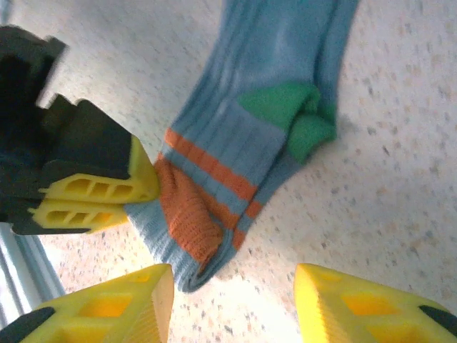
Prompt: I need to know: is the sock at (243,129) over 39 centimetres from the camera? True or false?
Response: False

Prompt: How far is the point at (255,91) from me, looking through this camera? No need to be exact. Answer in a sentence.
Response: Its depth is about 17 centimetres.

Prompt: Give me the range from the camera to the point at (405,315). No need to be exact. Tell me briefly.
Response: 6 centimetres or so.

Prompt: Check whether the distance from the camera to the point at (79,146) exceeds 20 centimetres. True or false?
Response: False

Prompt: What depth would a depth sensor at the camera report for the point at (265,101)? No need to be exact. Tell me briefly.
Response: 16 centimetres from the camera.

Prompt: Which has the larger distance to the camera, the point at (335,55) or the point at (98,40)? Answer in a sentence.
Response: That's the point at (98,40).

